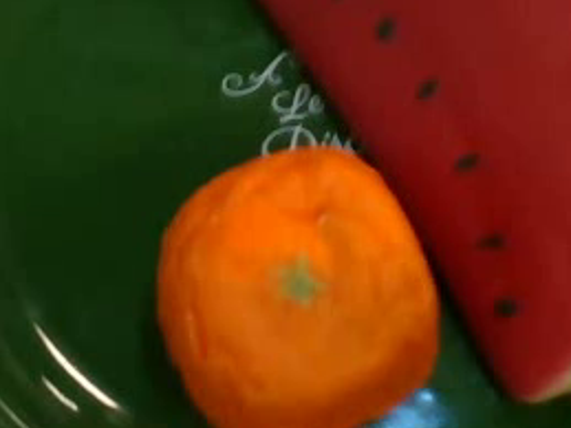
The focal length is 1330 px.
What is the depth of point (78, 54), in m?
0.325
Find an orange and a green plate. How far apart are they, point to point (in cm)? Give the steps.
Orange: pixel (296, 290), depth: about 26.6 cm
Green plate: pixel (56, 58), depth: about 32.4 cm
Difference across the image: about 8.0 cm
Depth difference = 32.4 - 26.6 = 5.8 cm
Total distance = sqrt(difference across the image^2 + depth difference^2) = sqrt(8.0^2 + 5.8^2) = 9.9 cm
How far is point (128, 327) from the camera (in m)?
0.307
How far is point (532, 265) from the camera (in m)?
0.297
